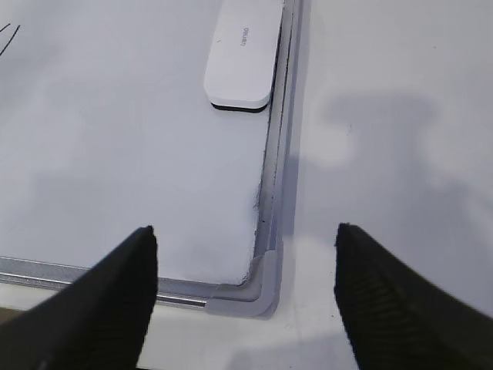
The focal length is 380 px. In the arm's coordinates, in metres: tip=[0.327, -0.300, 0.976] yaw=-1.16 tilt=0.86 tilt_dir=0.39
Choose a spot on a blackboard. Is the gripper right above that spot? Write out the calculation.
Blackboard: pixel (266, 231)
Where the gripper would land: (234, 302)
Offset right in the picture: about 0.025 m
Offset up in the picture: about 0.051 m
Picture right, in the arm's axes = (cos(yaw), sin(yaw)) = (cos(-1.16), sin(-1.16)) = (0.399, -0.917)
Picture up, in the arm's axes = (-sin(yaw), cos(yaw)) = (0.917, 0.399)
Move = offset right * picture right + offset up * picture up = 0.025 * (0.399, -0.917) + 0.051 * (0.917, 0.399) = (0.057, -0.003) m
Goal = tip + move = (0.327, -0.300) + (0.057, -0.003) = (0.384, -0.303) m
Length of the move = sqrt(0.057^2 + (-0.003)^2) = 0.057 m
Lined up (within 0.02 m)? 0.057 >= 0.02, so no
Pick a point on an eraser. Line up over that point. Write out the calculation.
Eraser: pixel (242, 51)
Where the gripper would land: (234, 302)
Offset right in the picture: about 0.006 m
Offset up in the picture: about 0.217 m
Picture right, in the arm's axes = (cos(yaw), sin(yaw)) = (cos(-1.16), sin(-1.16)) = (0.399, -0.917)
Picture up, in the arm's axes = (-sin(yaw), cos(yaw)) = (0.917, 0.399)
Move = offset right * picture right + offset up * picture up = 0.006 * (0.399, -0.917) + 0.217 * (0.917, 0.399) = (0.201, 0.081) m
Goal = tip + move = (0.327, -0.300) + (0.201, 0.081) = (0.528, -0.219) m
Length of the move = sqrt(0.201^2 + 0.081^2) = 0.217 m
Already lined up (within 0.02 m)? 0.217 >= 0.02, so no
